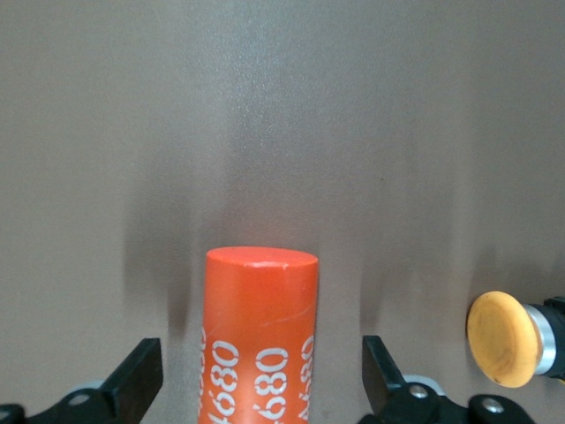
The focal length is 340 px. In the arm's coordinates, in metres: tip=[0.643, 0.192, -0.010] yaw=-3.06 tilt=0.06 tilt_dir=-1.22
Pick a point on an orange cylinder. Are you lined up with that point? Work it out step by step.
Orange cylinder: at (259, 289)
Where the gripper would land: (263, 345)
Offset right in the picture: about 0.002 m
Offset up in the picture: about 0.037 m
Picture right, in the arm's axes = (cos(yaw), sin(yaw)) = (cos(-3.06), sin(-3.06)) = (-0.997, -0.082)
Picture up, in the arm's axes = (-sin(yaw), cos(yaw)) = (0.082, -0.997)
Move = offset right * picture right + offset up * picture up = 0.002 * (-0.997, -0.082) + 0.037 * (0.082, -0.997) = (0.001, -0.037) m
Goal = tip + move = (0.643, 0.192) + (0.001, -0.037) = (0.644, 0.155) m
Distance to move = sqrt(0.001^2 + (-0.037)^2) = 0.037 m
Lined up (within 0.02 m)? 0.037 >= 0.02, so no
